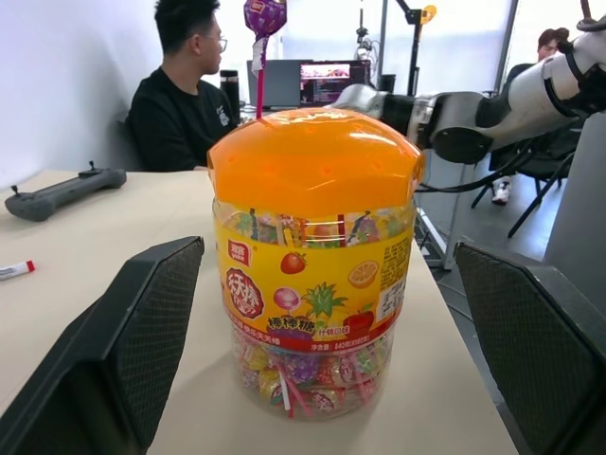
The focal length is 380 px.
From where this photo was taken, how far away is pixel (x=498, y=366)? (Unit: inches) Roughly is fine. Return JSON. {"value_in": 3}
distance camera pixel (x=217, y=23)
(Unit: inches) Roughly is fine. Return JSON. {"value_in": 42}
Which one is more in the foreground, pixel (x=330, y=325) or pixel (x=168, y=108)? Return JSON. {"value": "pixel (x=330, y=325)"}
